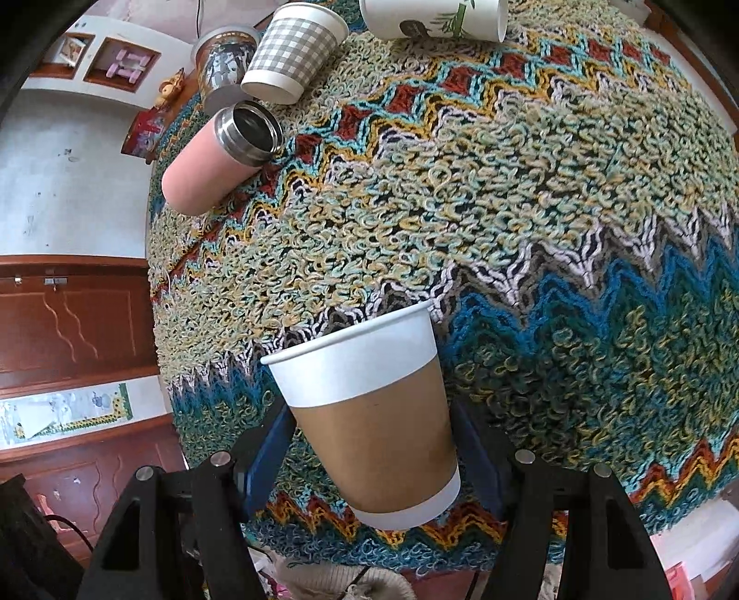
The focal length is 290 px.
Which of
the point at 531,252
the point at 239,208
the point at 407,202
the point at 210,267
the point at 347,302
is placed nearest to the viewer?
the point at 531,252

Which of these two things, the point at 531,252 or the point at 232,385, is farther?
the point at 232,385

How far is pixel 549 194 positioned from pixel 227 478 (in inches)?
6.93

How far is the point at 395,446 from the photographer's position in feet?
0.291

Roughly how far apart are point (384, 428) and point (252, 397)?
165mm

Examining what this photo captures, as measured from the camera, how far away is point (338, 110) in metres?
0.152

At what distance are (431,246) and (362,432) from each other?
0.100 meters

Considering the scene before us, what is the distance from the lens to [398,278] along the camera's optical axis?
5.89 inches

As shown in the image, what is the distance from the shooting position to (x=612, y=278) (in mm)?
101

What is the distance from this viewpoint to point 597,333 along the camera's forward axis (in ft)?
0.349

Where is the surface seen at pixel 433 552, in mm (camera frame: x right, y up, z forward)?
(41, -157, 149)

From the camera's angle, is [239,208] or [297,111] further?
[239,208]

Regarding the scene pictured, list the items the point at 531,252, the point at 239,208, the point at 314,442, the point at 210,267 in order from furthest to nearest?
the point at 210,267, the point at 239,208, the point at 531,252, the point at 314,442

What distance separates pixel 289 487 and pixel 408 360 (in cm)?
18.8

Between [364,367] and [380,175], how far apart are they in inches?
4.80

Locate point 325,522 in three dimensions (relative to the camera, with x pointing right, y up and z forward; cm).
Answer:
(-4.0, -16.1, 19.1)

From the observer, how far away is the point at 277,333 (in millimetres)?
196

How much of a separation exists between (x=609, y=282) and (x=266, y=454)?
16.3 centimetres

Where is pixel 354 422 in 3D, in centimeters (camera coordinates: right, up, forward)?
(-0.6, -3.1, 8.7)

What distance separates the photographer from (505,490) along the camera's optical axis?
0.064m

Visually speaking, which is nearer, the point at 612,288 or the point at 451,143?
the point at 612,288

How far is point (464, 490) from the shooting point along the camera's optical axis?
0.461ft

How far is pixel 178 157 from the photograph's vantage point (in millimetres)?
163
